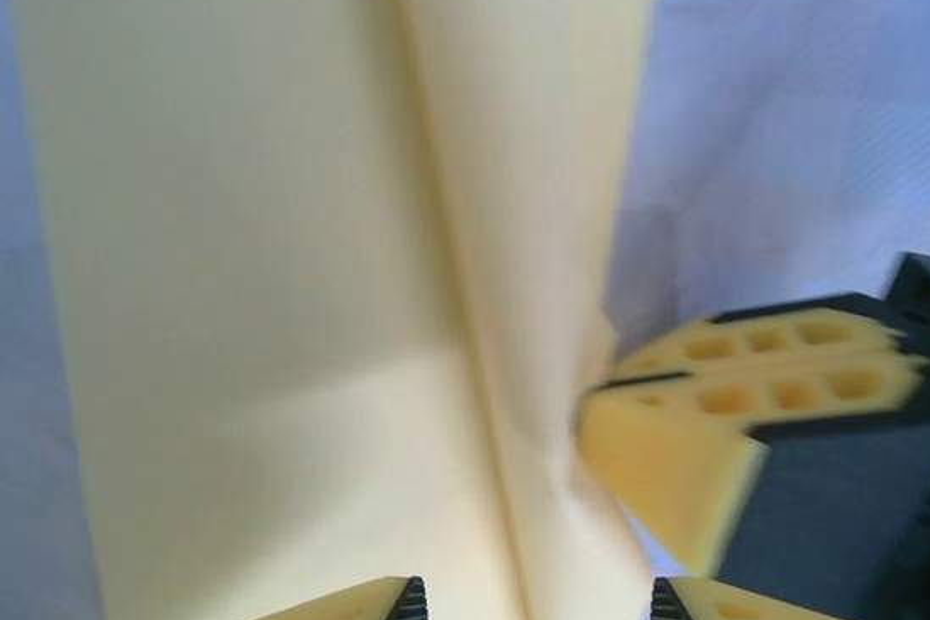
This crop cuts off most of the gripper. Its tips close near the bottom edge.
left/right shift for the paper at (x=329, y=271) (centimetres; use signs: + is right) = -2.9
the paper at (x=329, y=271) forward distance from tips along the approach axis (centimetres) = 2.0
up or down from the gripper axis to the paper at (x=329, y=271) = up
